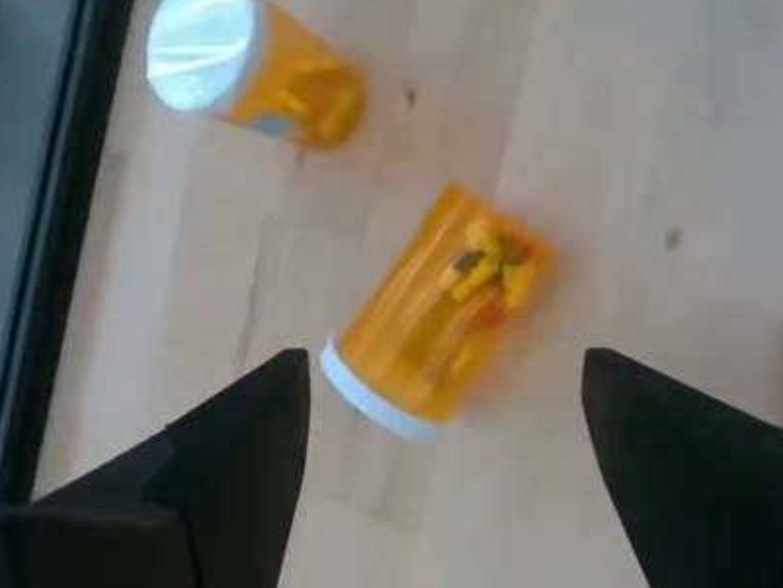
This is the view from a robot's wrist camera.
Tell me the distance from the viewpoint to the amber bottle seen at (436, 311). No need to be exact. 172 mm
